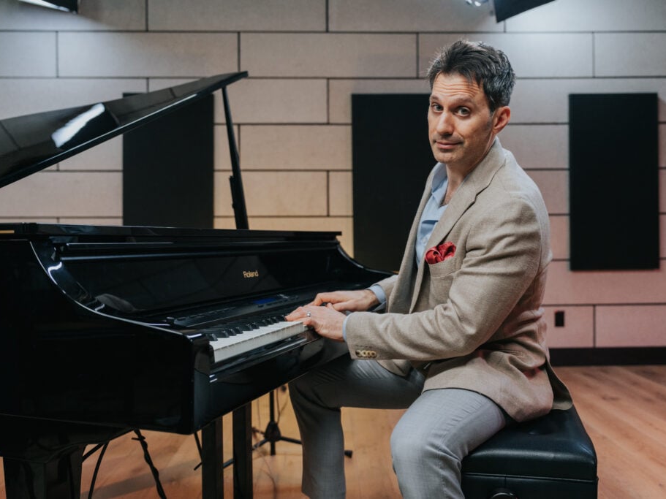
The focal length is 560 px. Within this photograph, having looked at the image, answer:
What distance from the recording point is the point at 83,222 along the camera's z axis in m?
3.87

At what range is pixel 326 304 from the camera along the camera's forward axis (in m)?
1.72

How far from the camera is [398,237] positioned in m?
3.99

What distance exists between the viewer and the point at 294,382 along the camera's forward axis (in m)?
1.71

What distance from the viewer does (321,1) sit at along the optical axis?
12.9 ft

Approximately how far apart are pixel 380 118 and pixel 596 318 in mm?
2151

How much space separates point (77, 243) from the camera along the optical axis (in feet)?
3.93

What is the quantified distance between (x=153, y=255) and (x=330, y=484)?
2.73 ft

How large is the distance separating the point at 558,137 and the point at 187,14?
2.79m

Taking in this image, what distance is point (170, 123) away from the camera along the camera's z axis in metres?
3.95

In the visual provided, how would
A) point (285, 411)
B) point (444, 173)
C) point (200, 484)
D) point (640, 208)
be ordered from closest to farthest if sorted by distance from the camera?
point (444, 173)
point (200, 484)
point (285, 411)
point (640, 208)

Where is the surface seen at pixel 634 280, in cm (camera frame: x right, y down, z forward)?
(223, 23, 408)

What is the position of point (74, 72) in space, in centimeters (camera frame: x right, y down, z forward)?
(-180, -123, 394)

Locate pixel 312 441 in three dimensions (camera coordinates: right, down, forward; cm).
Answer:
(-6, 57, 166)

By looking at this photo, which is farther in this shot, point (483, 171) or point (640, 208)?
point (640, 208)

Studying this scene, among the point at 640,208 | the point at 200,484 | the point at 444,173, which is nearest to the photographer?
the point at 444,173

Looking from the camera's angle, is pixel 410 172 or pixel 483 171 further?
pixel 410 172

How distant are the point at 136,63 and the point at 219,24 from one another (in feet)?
2.11

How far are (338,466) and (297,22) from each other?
10.6ft

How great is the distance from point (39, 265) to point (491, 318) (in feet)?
3.10

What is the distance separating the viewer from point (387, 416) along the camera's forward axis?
321 centimetres

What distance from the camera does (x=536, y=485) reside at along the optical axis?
3.93 ft

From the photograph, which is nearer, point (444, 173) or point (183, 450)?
point (444, 173)
